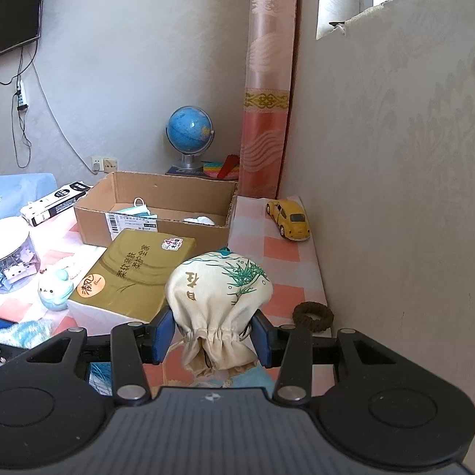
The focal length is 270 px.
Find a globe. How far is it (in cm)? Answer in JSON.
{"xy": [190, 129], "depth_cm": 105.2}
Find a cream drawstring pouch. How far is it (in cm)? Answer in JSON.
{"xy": [214, 294], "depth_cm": 13.0}
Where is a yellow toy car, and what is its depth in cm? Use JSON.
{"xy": [287, 213], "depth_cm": 43.2}
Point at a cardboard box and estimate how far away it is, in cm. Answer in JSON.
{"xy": [176, 198], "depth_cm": 46.5}
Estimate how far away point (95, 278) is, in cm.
25.3
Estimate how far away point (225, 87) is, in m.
1.103
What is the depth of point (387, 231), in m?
0.201
